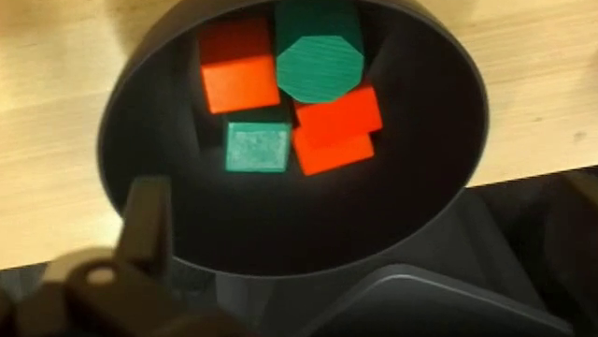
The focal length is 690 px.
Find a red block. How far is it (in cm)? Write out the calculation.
Position in the image: (335, 120)
Edges: (302, 128), (378, 105)
Size in the image = sqrt((378 - 302)**2 + (128 - 105)**2) = 79 px
Real size ~ 3.7 cm
Depth = focal length * real size / size in the image = 690 * 3.7 / 79 = 32.3 cm
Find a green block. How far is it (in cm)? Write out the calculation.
Position in the image: (319, 34)
Edges: (276, 52), (362, 47)
Size in the image = sqrt((362 - 276)**2 + (52 - 47)**2) = 86 px
Real size ~ 3.6 cm
Depth = focal length * real size / size in the image = 690 * 3.6 / 86 = 28.9 cm
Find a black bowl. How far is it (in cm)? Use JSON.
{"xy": [261, 223], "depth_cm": 37.4}
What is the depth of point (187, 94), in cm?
34.4
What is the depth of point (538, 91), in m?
0.37
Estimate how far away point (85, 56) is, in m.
0.33
